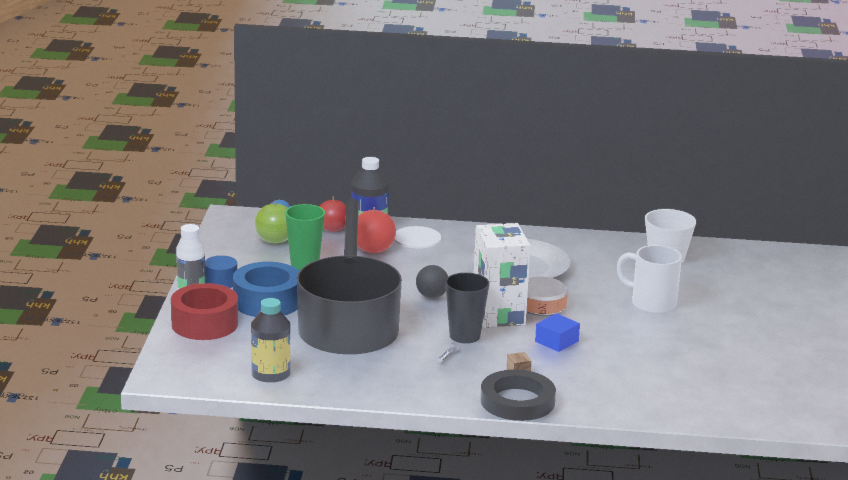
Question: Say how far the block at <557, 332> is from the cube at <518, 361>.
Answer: 11 cm

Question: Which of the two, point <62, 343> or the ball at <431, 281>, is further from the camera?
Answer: point <62, 343>

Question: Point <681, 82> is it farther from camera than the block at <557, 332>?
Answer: yep

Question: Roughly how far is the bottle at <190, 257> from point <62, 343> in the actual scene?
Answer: 132 cm

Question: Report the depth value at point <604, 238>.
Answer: 338 cm

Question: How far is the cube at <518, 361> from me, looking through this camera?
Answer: 288 cm

